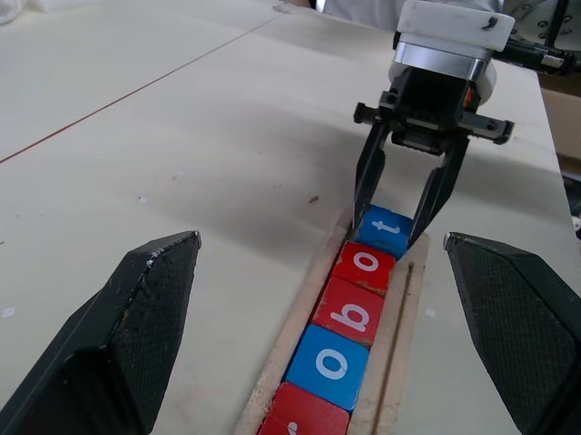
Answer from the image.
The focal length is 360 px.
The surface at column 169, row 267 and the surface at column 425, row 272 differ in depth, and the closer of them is the surface at column 169, row 267.
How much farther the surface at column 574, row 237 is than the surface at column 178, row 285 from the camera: 17.6 cm.
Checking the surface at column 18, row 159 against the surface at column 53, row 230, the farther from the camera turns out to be the surface at column 18, row 159.
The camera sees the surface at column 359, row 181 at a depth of 21.9 cm.
